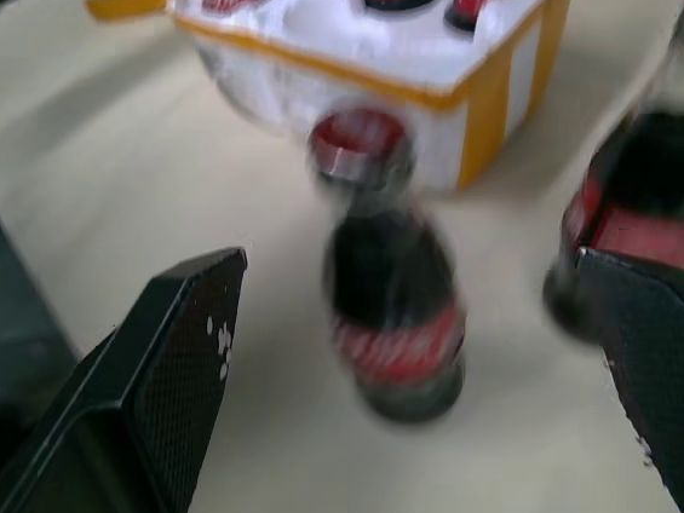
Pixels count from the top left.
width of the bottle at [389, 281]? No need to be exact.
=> Roughly 44 mm.
